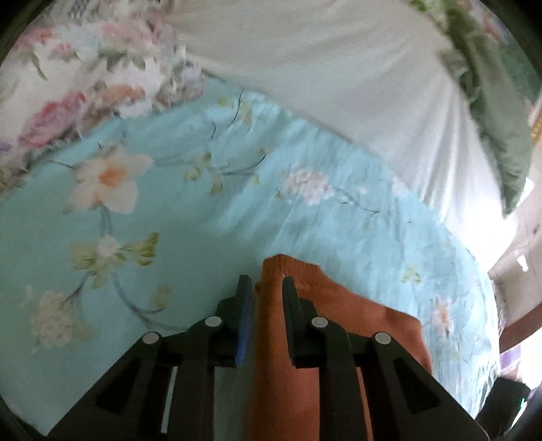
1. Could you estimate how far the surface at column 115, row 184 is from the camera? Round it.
about 17 centimeters
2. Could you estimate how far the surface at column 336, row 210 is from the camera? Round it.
about 27 centimeters
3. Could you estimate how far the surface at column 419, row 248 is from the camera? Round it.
about 33 centimeters
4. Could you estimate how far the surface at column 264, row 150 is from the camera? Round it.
about 26 centimeters
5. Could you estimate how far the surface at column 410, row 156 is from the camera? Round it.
about 34 centimeters
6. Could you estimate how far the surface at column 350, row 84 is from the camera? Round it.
about 27 centimeters
